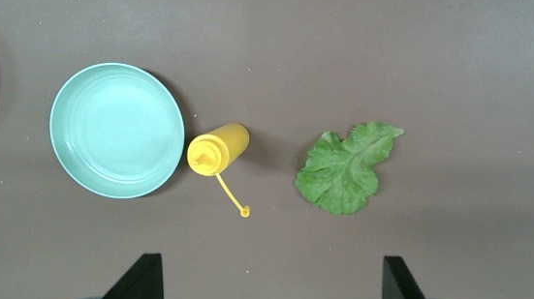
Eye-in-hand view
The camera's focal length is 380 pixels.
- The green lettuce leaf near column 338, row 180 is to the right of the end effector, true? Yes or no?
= Yes
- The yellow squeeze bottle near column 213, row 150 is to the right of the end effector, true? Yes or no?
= No
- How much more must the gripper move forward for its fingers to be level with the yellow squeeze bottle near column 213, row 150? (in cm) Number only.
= 24.5
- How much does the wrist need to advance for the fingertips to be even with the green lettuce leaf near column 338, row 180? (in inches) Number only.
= 14.9
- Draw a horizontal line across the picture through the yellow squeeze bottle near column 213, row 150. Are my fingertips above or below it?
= Below
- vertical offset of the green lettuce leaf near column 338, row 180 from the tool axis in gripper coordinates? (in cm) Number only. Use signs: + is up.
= -6.1
